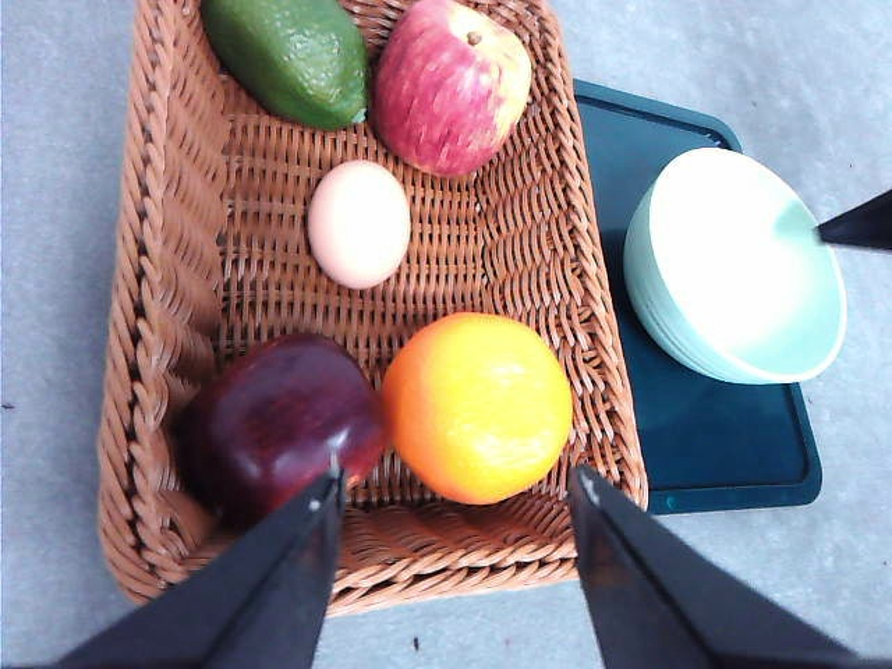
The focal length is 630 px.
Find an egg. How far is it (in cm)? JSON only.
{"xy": [357, 216], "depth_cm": 26.6}
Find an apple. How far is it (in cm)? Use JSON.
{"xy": [453, 70], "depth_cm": 27.2}
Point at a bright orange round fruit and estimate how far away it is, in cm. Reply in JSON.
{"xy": [478, 397], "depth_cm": 23.4}
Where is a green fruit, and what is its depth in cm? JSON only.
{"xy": [296, 52], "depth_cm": 26.8}
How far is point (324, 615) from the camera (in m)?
0.111
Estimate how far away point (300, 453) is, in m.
0.203
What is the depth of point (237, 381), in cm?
20.7
